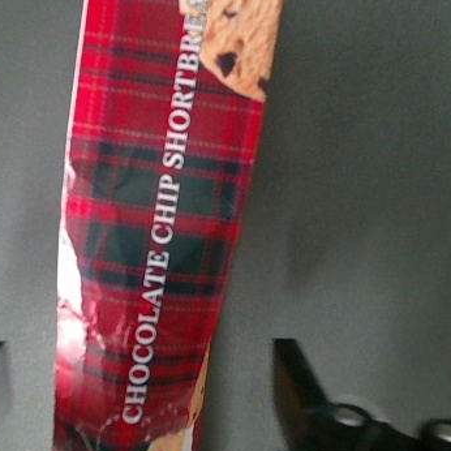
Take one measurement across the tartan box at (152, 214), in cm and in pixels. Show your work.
Actual size ≈ 4.5 cm
Edge pixels: (62, 203), (240, 225)
Size in pixels = √((240 − 62)² + (225 − 203)²) = 179 px
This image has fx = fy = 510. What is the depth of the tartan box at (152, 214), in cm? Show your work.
Depth = focal length × actual size ÷ size in pixels = 510 × 4.5 ÷ 179 = 12.8 cm
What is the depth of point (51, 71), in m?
0.177
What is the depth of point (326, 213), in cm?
18.4
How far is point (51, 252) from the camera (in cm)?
18.5
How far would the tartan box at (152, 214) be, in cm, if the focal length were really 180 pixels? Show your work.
Depth = focal length × actual size ÷ size in pixels = 180 × 4.5 ÷ 179 = 4.5 cm
